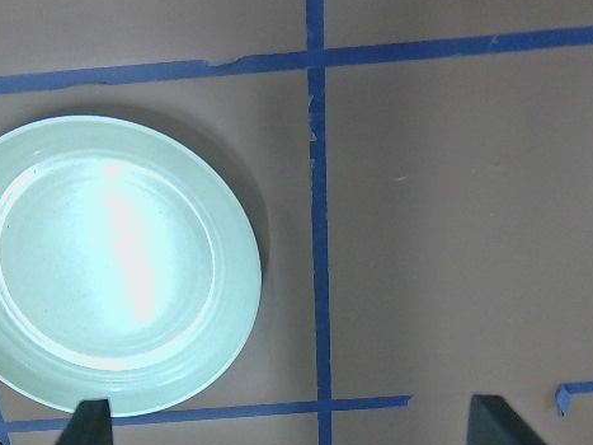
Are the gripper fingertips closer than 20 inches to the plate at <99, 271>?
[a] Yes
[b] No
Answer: [a] Yes
